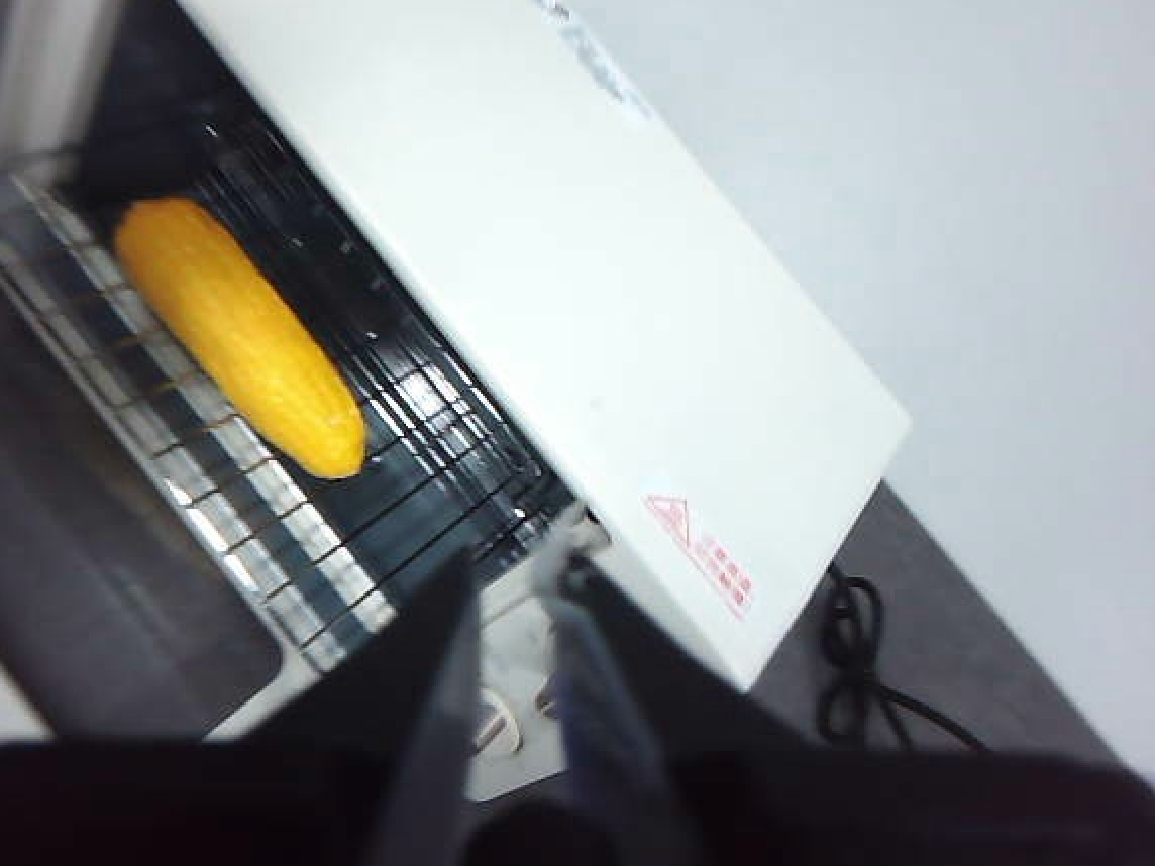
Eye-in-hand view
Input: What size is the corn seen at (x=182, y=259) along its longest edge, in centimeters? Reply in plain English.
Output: The overall length of the corn seen at (x=182, y=259) works out to 13 cm.
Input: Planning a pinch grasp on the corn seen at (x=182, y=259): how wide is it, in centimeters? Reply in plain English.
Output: To grasp the corn seen at (x=182, y=259), the gripper must open about 4 cm.
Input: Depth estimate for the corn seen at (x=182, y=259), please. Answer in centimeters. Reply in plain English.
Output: The camera's distance to the corn seen at (x=182, y=259) comes out to 35 cm.
